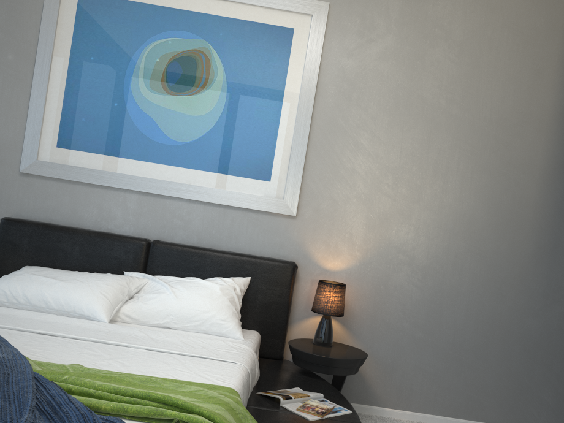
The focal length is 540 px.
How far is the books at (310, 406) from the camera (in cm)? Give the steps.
Opposite edges: (257, 393), (352, 413)
Actual span ≈ 48.1 cm
Apparent span = √((352 - 257)² + (413 - 393)²) = 97 px
Depth = focal length · actual span / apparent span = 540 · 48.1 / 97 = 267.8 cm
